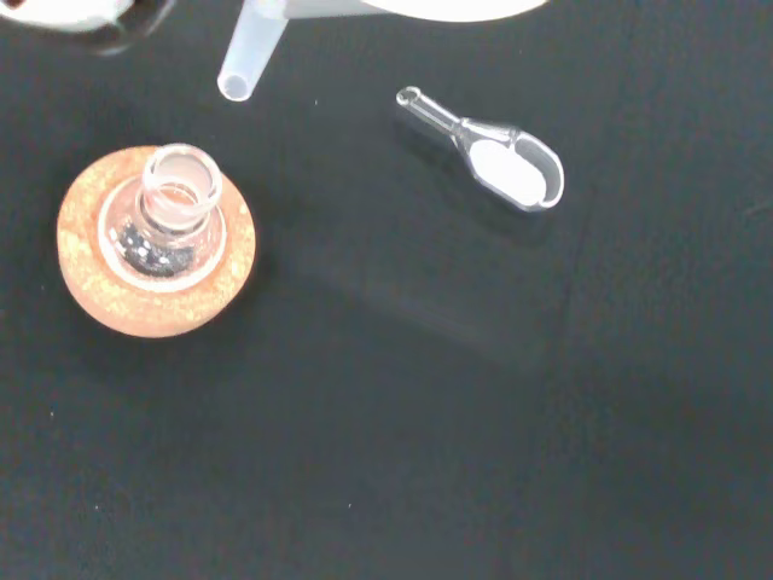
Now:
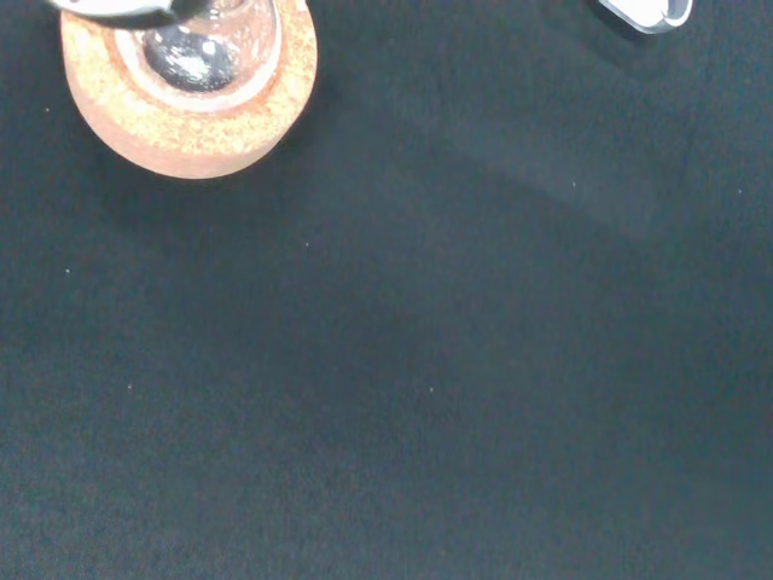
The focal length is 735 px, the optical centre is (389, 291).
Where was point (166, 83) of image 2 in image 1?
[136, 271]
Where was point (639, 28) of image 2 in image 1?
[523, 207]
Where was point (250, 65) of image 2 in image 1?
[202, 256]
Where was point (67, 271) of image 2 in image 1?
[51, 414]
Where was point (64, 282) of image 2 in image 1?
[49, 423]
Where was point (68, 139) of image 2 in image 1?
[58, 311]
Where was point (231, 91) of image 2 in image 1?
[186, 275]
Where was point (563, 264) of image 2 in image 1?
[463, 397]
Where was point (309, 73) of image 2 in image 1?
[248, 258]
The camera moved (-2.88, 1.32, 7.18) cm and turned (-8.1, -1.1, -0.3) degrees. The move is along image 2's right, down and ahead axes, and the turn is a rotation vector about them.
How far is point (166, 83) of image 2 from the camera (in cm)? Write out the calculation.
In image 1: (136, 271)
Lens distortion: small
Without the rotation = (136, 271) rotated by (8.1, 1.1, 0.3) degrees = (149, 165)
Shift in y = 165 - 83 = 82 px
Pixels from centre = 165 - 291 = -126 px
Depth = (focal length * move down - pixels from centre * move ahead) / shift = (735 * 1.32 - (-126) * 7.18) / 82 = (970.2 - (-904.68)) / 82 = 1874.88 / 82 = 22.9 cm
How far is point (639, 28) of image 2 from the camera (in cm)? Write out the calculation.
In image 1: (523, 207)
Lens distortion: small
Without the rotation = (523, 207) rotated by (8.1, 1.1, 0.3) degrees = (542, 100)
Shift in x = 542 - 639 = -97 px
Pixels from centre = 542 - 389 = 153 px
Depth = (focal length * move right - pixels from centre * move ahead) / shift = (735 * (-2.88) - 153 * 7.18) / (-97) = (-2116.8 - 1098.54) / (-97) = -3215.34 / (-97) = 33.1 cm
